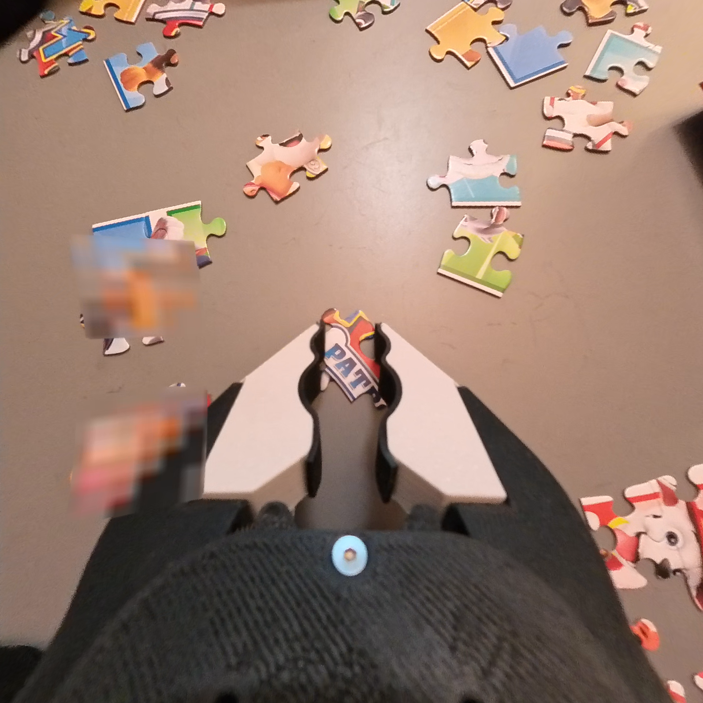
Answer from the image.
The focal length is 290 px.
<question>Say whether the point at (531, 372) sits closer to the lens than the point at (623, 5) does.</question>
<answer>Yes</answer>
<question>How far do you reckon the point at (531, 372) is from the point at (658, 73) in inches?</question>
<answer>roughly 8.0 inches</answer>
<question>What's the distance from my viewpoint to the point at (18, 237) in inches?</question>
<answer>Around 6.8 inches.</answer>
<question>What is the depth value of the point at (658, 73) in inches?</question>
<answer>7.0 inches or so.</answer>
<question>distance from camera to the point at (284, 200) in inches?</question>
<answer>It's roughly 6.7 inches from the lens.</answer>
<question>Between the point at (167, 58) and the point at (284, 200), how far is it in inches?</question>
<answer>Straight line: 5.0 inches.</answer>
